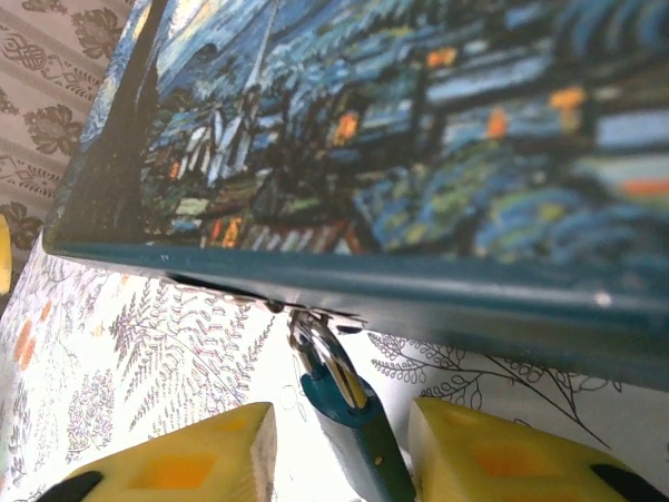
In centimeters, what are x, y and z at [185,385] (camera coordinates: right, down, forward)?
(-6.4, 5.7, 18.4)

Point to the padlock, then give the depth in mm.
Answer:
(352,427), 78 mm

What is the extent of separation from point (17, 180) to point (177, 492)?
0.648m

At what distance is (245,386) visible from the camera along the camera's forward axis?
157 millimetres

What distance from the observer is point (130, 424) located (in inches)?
8.13

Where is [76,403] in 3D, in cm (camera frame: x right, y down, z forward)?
(-15.8, 9.3, 26.4)

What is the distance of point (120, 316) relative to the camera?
25.8 cm

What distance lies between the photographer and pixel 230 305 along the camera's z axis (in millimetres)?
180

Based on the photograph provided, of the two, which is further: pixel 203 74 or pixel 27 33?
pixel 27 33

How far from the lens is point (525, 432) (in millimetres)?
73

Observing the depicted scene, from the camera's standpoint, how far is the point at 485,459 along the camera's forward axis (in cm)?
7.1

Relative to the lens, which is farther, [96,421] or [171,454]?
[96,421]

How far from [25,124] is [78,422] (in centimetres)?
46.9

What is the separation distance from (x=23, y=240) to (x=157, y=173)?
63.5 cm

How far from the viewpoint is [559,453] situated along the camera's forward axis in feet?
0.217

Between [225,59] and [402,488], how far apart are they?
3.46 inches

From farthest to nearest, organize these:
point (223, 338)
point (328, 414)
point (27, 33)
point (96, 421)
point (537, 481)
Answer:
1. point (27, 33)
2. point (96, 421)
3. point (223, 338)
4. point (328, 414)
5. point (537, 481)

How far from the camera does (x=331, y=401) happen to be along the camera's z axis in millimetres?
81
